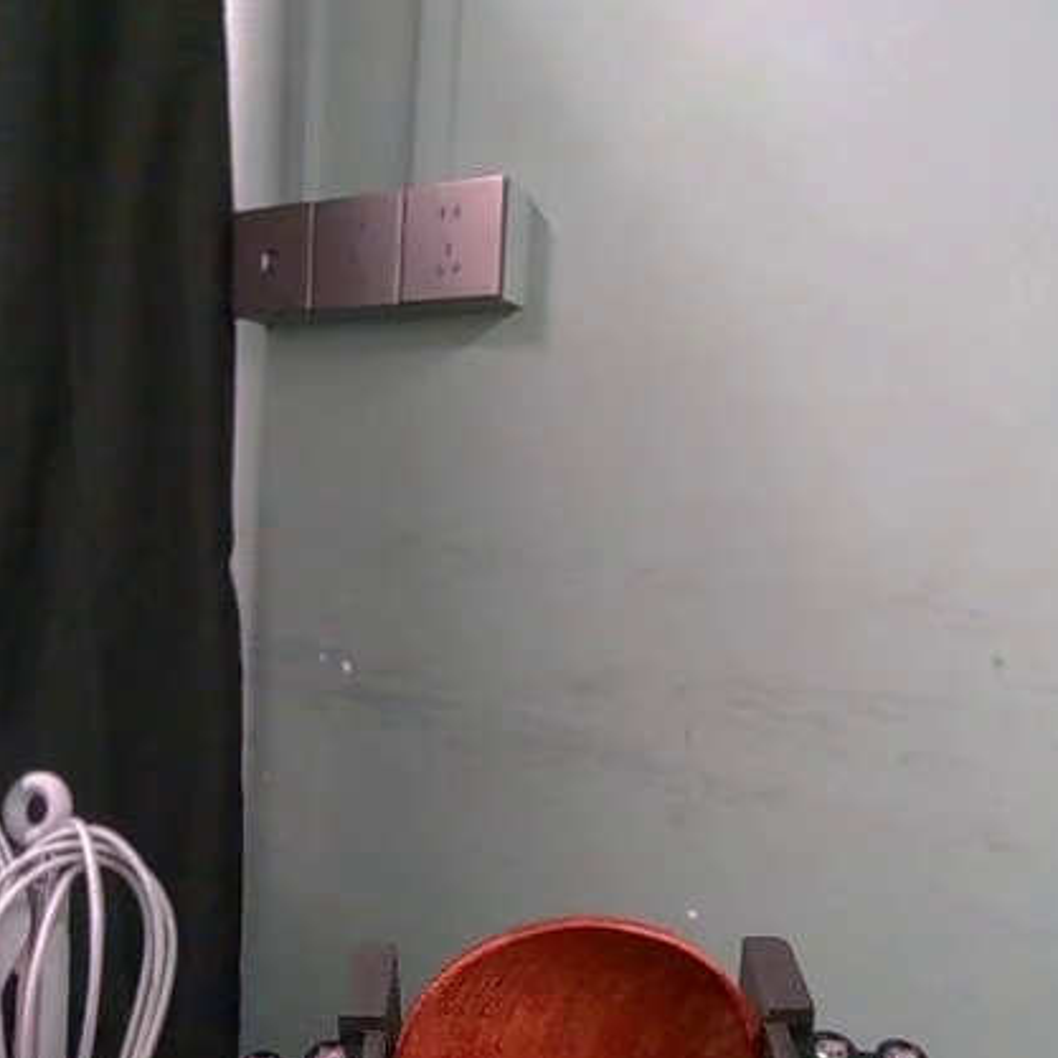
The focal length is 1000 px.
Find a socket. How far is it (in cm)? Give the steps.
Location: (353, 247)
Edge pixels: (354, 309), (358, 195)
Size in pixels = sqrt((358 - 354)^2 + (309 - 195)^2) = 114 px
Real size ≈ 8.6 cm
Distance from the camera = focal length * real size / size in pixels = 1000 * 8.6 / 114 = 75.4 cm
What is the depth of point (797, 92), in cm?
64.4
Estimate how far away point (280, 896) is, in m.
0.912
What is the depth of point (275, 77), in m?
0.845
